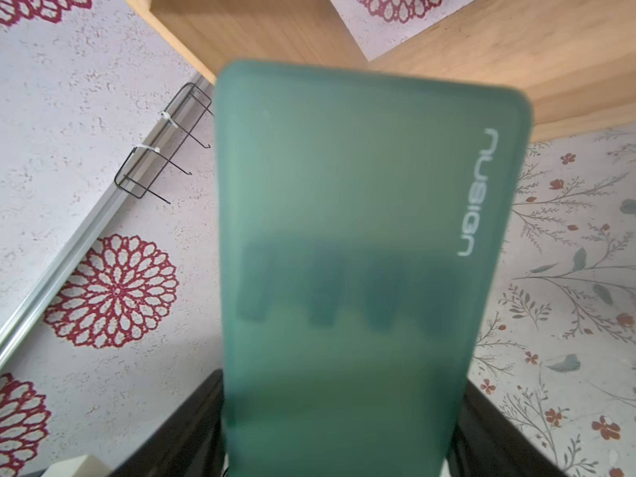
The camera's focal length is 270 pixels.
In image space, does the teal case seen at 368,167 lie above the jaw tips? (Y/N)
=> Y.
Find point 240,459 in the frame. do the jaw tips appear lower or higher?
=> Higher.
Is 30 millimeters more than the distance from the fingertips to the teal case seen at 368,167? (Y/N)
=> N.
